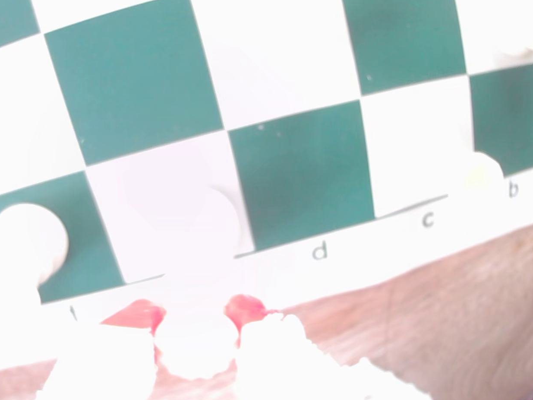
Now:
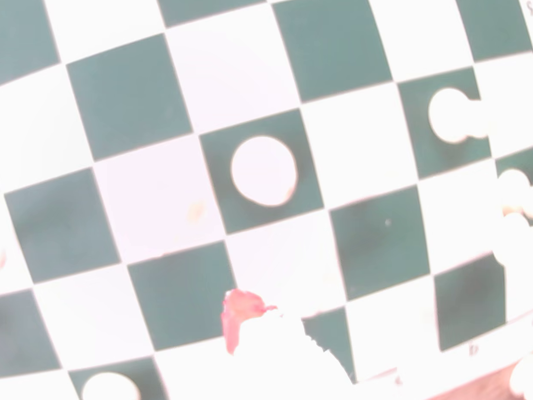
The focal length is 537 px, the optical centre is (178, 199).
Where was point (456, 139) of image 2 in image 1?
out of view
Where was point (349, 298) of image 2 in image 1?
[364, 92]
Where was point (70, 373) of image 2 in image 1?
out of view
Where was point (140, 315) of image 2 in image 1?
[66, 111]
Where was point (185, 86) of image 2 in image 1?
out of view
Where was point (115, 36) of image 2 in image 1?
out of view
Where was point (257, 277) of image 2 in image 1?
[237, 52]
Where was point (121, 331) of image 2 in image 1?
[40, 138]
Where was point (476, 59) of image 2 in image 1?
out of view
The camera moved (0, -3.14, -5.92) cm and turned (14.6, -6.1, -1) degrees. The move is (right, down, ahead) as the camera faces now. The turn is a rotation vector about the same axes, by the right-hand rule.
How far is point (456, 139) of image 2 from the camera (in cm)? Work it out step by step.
In image 1: out of view, so can't triangulate
Depth by eye: about 17.3 cm
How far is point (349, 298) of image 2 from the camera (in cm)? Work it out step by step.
In image 1: (364, 92)
Lens distortion: too large to triangulate
Depth by eye: about 18.9 cm
